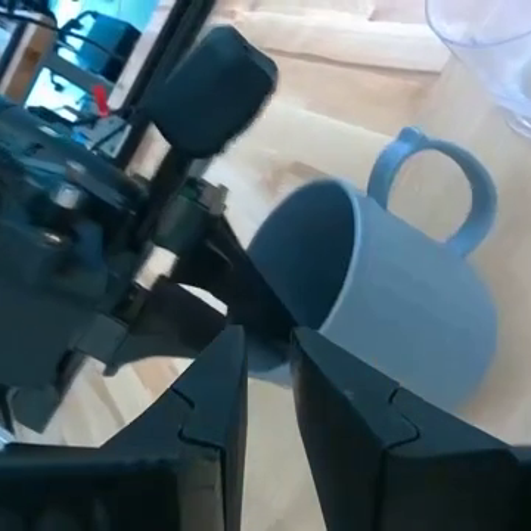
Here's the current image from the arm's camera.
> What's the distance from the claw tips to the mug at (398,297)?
roughly 7.9 cm
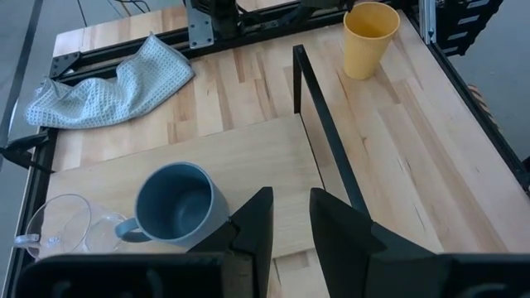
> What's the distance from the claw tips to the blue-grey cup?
roughly 27.7 cm
